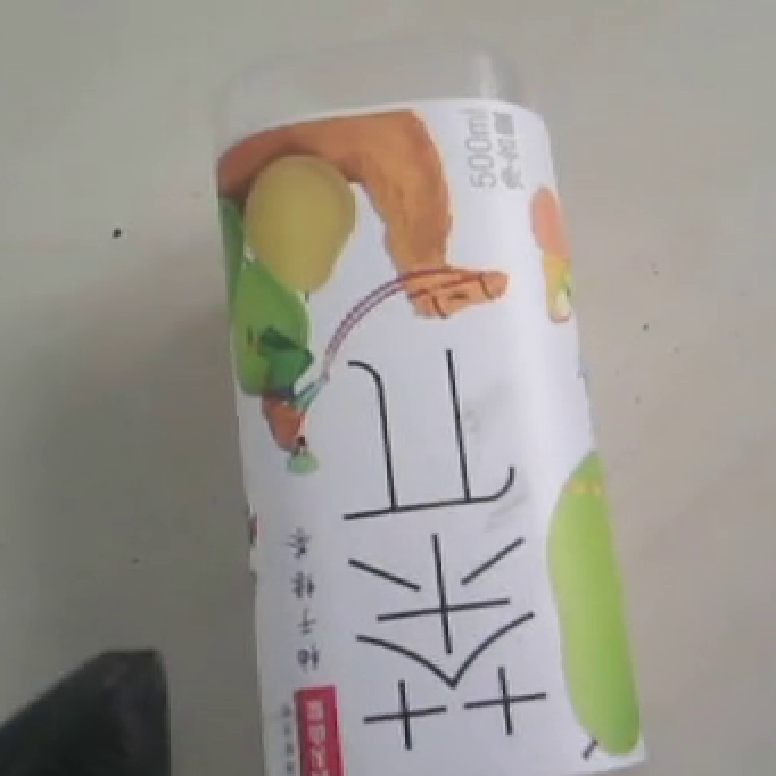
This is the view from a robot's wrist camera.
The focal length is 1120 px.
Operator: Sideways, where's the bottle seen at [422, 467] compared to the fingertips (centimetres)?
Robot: 1.3 to the left
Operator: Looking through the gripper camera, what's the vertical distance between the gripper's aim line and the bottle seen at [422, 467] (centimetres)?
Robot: 0.7 up
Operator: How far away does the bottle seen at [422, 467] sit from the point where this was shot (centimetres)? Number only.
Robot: 17.3
